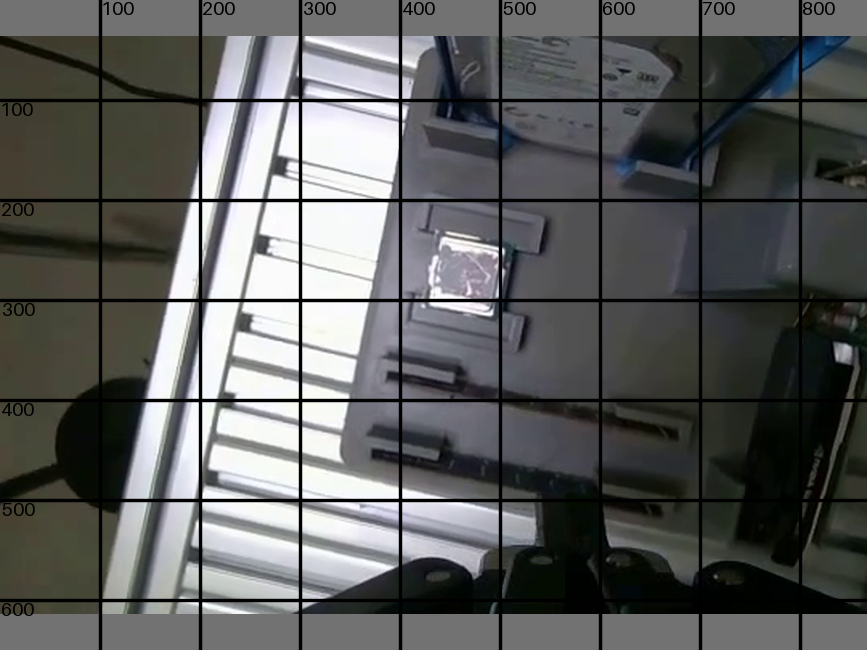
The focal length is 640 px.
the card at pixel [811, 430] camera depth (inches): 9.4
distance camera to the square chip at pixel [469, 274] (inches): 11.6
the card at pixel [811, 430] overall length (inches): 3.4
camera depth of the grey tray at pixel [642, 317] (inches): 12.1
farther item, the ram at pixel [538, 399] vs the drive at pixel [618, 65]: ram
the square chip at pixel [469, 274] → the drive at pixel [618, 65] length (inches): 4.9
